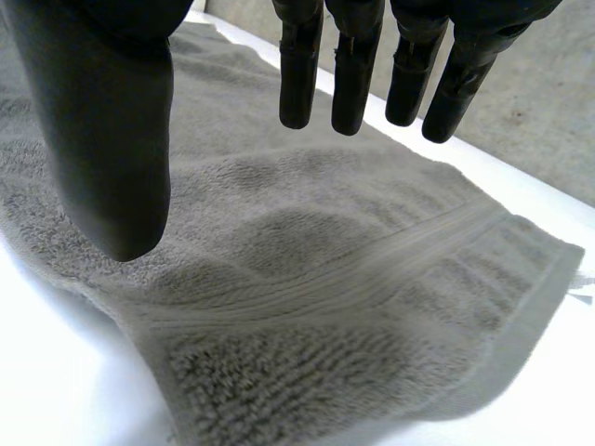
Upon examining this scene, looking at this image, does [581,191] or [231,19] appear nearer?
[581,191]

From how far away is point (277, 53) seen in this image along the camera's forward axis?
2.618 ft

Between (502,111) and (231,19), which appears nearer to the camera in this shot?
(502,111)

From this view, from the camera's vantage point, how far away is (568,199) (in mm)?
580

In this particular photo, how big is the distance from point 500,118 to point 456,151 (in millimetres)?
115

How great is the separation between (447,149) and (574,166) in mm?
204

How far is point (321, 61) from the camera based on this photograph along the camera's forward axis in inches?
31.27

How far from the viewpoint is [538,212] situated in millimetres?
497

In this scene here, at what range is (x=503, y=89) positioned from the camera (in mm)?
612

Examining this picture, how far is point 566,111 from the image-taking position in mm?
570

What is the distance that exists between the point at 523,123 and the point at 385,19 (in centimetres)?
31.5

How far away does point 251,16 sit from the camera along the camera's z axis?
2.862 feet

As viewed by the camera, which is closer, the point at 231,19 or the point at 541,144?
the point at 541,144

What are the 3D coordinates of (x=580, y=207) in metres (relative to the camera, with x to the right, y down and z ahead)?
(0.445, -0.019, 0.564)

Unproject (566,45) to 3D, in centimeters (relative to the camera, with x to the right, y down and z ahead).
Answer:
(41.2, -26.4, 55.0)

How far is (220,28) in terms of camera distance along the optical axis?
842 millimetres

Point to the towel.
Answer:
(325,280)

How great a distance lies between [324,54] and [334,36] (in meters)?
0.039
